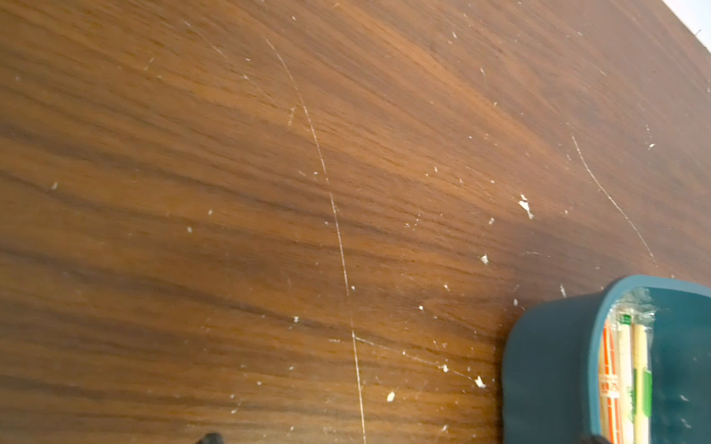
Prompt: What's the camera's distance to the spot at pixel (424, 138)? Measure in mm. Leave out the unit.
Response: 211

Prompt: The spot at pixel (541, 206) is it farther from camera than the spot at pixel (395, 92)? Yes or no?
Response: Yes

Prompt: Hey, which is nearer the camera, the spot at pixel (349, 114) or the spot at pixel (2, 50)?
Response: spot at pixel (2, 50)

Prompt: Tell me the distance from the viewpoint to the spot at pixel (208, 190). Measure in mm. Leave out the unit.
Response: 160

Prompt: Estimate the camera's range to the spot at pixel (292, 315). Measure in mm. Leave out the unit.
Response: 163

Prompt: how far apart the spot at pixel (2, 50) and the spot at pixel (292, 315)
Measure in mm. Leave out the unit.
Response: 134

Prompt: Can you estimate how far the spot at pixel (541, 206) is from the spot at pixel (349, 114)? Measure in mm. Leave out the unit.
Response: 147

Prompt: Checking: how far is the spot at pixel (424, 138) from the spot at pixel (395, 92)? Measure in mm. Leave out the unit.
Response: 29

